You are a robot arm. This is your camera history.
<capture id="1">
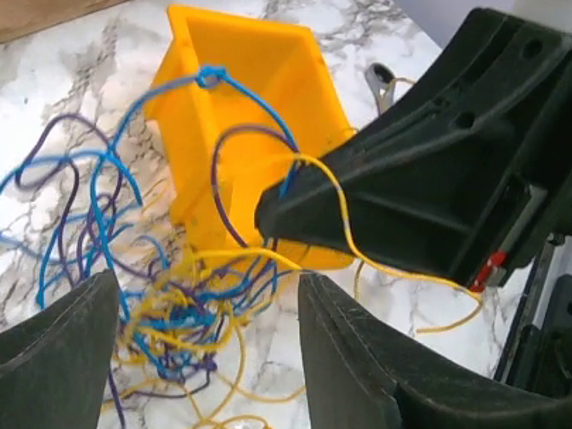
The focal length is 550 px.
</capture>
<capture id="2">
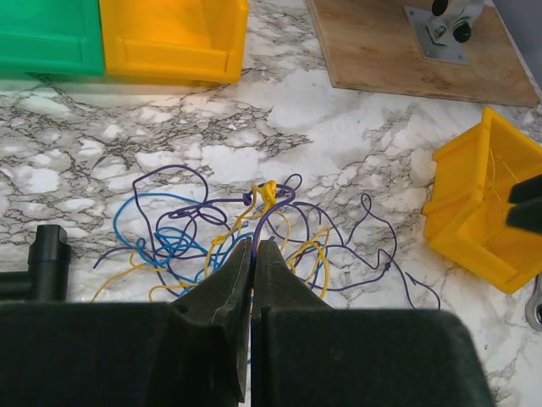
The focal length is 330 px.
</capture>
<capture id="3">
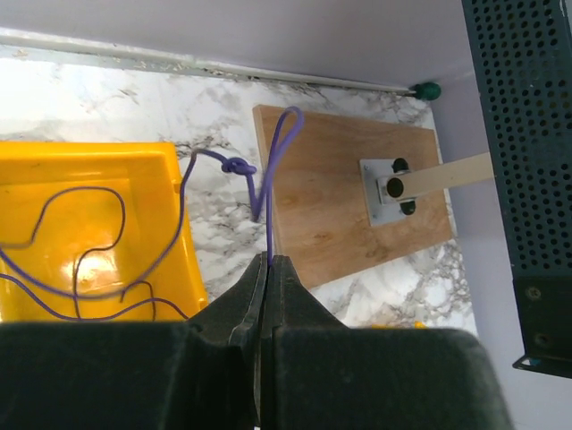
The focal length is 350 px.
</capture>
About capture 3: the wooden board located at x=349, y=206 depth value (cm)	48.6
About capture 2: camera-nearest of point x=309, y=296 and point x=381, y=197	point x=309, y=296
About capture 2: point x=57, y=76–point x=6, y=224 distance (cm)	13.6
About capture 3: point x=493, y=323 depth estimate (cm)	75.0
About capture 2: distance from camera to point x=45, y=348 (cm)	3.0
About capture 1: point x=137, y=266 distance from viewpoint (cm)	34.6
